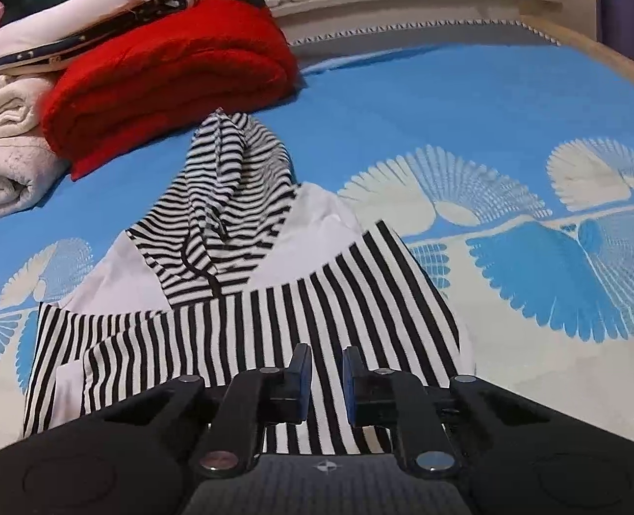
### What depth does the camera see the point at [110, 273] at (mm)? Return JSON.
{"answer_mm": 423}

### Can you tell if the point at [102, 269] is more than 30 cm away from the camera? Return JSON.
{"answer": true}

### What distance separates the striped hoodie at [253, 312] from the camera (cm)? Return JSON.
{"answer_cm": 33.0}

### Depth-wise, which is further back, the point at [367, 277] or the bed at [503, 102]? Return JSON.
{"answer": "bed at [503, 102]"}

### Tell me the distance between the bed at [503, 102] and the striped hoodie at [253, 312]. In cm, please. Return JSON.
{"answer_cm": 54.3}

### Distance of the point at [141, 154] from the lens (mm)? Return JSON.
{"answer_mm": 706}

